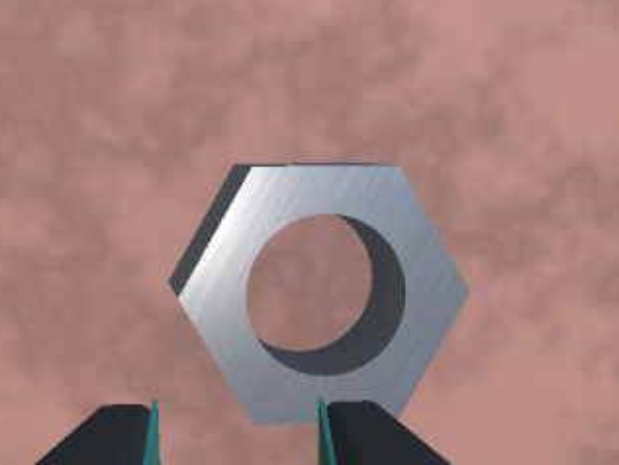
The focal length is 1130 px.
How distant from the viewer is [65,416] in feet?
0.60

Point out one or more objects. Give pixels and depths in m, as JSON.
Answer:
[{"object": "nut", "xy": [390, 312], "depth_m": 0.177}]

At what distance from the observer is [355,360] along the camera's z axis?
0.17 meters

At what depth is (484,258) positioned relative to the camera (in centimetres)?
19.5

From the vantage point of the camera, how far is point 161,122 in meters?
0.18

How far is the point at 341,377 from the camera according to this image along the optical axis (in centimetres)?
17.0

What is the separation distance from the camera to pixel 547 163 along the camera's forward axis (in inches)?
7.70
